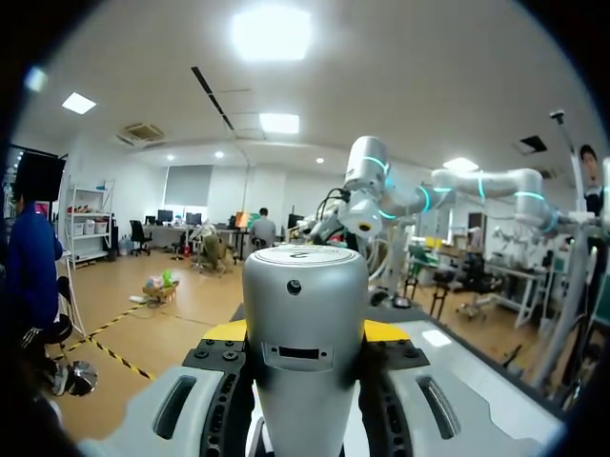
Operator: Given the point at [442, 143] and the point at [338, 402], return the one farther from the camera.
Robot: the point at [442, 143]
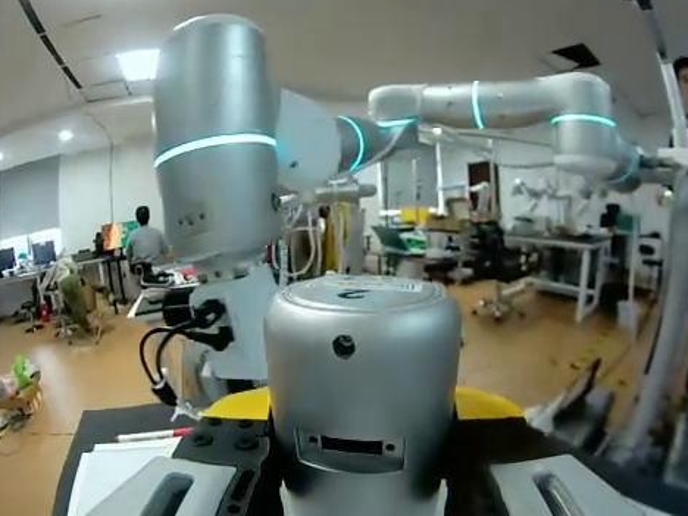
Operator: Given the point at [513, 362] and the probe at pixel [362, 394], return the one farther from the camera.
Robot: the point at [513, 362]
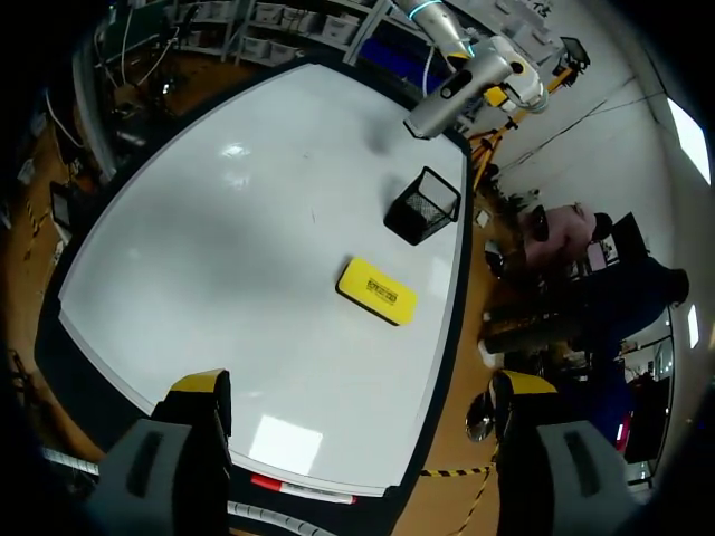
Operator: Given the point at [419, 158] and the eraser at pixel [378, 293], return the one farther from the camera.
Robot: the point at [419, 158]
